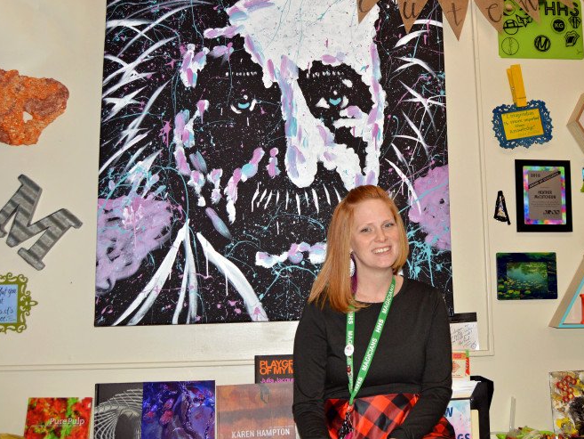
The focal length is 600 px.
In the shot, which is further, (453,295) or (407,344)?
(453,295)

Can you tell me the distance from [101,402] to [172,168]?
0.94 m

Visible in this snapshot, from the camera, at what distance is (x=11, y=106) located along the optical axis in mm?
2412

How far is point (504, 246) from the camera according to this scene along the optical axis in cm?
250

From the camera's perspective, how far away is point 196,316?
2.38 m

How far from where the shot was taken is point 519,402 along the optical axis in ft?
8.06

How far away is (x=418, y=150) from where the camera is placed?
2494 millimetres

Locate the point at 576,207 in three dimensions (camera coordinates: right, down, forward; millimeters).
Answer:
(1215, -53, 2552)

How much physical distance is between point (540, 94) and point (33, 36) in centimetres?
214

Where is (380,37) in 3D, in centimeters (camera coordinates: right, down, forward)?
(38, -77, 253)

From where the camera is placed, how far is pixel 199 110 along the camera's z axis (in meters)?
2.46

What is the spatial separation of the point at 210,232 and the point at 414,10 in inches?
49.7

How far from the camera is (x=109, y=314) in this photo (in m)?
2.36

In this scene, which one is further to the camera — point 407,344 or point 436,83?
point 436,83

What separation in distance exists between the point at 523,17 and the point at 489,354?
145cm

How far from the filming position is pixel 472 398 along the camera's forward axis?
7.40 feet

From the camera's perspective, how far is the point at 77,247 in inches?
94.4

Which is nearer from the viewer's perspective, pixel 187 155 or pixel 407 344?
pixel 407 344

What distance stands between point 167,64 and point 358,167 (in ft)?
2.92

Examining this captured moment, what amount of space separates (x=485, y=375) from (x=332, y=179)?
1.01 meters

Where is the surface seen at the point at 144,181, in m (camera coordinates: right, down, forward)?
(-0.59, -0.15, 2.42)
